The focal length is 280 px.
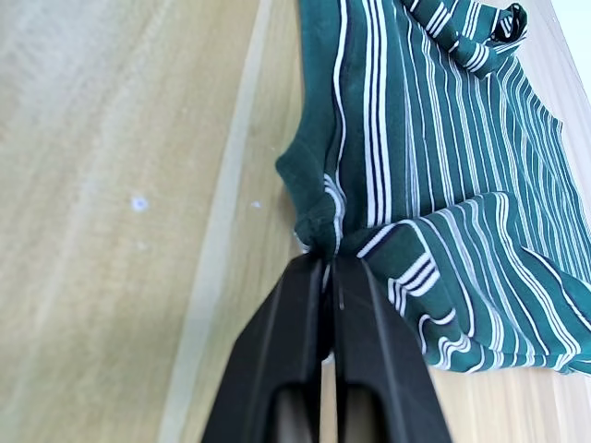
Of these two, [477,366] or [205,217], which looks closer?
[205,217]

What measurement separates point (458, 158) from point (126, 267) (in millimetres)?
211

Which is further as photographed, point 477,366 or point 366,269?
point 477,366

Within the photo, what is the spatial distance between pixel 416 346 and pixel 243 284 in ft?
0.207

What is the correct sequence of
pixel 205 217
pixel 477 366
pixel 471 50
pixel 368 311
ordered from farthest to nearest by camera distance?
pixel 471 50
pixel 477 366
pixel 205 217
pixel 368 311

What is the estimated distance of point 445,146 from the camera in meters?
0.193

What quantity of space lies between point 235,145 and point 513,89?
330 millimetres

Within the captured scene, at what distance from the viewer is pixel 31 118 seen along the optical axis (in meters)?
0.087

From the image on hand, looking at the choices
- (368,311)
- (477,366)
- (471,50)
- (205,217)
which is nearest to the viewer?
(368,311)

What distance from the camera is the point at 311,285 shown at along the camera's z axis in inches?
2.88

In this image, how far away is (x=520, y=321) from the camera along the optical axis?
0.181 m

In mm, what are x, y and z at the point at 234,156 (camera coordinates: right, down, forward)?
(-26, -32, 114)

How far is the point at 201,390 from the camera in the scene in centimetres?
9.1

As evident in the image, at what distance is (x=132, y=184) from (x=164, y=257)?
2.8 cm

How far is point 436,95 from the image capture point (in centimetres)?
20.5

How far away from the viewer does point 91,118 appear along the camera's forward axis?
0.309ft

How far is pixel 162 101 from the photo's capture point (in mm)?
104

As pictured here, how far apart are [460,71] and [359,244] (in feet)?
0.738

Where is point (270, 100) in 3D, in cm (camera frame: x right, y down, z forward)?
(-1.3, -6.4, 13.2)

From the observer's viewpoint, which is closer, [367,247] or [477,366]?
[367,247]

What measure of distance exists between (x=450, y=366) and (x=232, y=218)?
0.130 metres

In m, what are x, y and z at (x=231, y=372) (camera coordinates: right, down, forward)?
(-0.014, 0.029, 0.060)

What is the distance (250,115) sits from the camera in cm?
12.3
